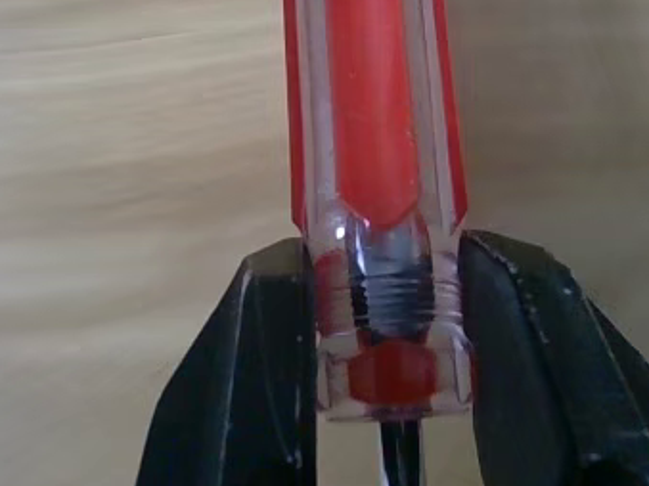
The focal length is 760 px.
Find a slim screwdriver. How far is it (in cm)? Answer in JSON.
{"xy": [368, 79], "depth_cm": 9.7}
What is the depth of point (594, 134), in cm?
12.5
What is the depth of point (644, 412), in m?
0.068
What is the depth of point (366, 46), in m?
0.098
